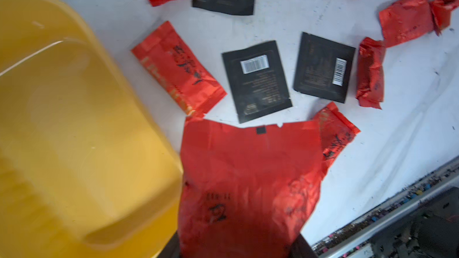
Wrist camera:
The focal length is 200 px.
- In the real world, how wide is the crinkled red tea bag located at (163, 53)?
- 5.0 cm
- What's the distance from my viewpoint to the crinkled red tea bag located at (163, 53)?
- 22.8 cm
